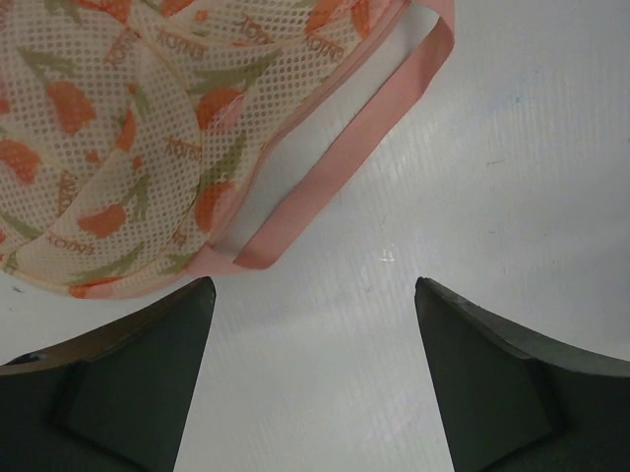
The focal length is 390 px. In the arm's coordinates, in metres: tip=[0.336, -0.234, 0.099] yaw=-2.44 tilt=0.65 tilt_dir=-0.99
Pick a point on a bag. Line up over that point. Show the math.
Bag: pixel (148, 108)
Going straight down, the gripper lands at: (301, 237)
Offset right in the image: about -0.071 m
Offset up in the image: about 0.069 m
Image right, in the arm's axes = (cos(yaw), sin(yaw)) = (cos(-2.44), sin(-2.44)) = (-0.764, -0.645)
Image up, in the arm's axes = (-sin(yaw), cos(yaw)) = (0.645, -0.764)
Move = offset right * image right + offset up * image up = -0.071 * (-0.764, -0.645) + 0.069 * (0.645, -0.764) = (0.099, -0.007) m
Target = tip + move = (0.336, -0.234) + (0.099, -0.007) = (0.435, -0.241) m
Length of the move = sqrt(0.099^2 + (-0.007)^2) = 0.099 m
Already lined up (within 0.02 m)? 0.099 >= 0.02, so no
